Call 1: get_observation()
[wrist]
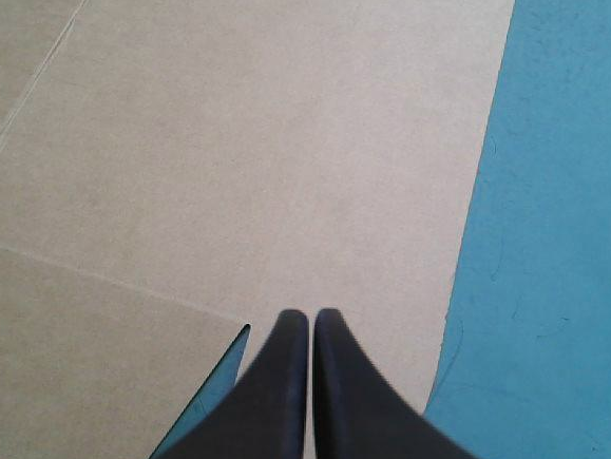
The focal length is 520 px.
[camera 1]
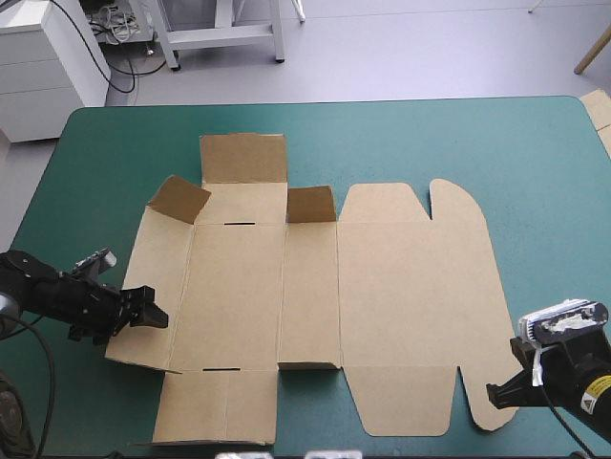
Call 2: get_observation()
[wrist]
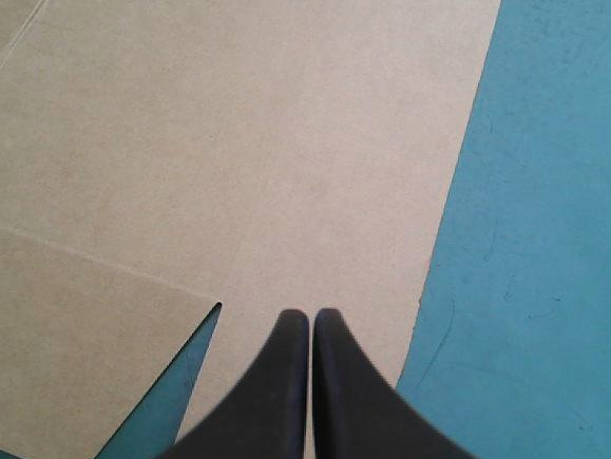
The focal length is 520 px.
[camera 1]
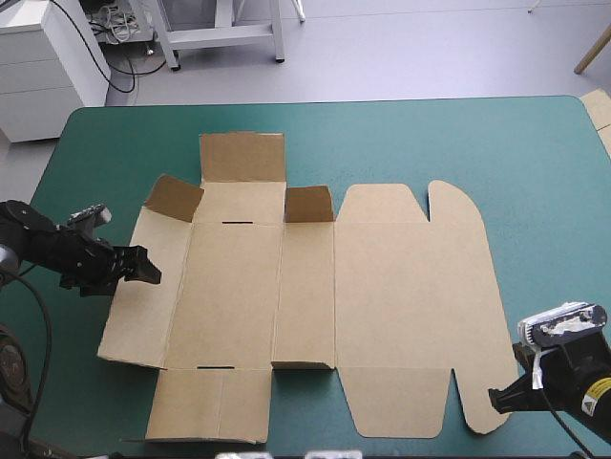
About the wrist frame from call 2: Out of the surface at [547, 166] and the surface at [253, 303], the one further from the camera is the surface at [547, 166].
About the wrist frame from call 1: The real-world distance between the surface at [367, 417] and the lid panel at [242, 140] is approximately 0.231 m.
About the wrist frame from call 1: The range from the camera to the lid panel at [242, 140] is 0.291 m.
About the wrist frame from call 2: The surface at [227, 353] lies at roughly 0.220 m from the camera.
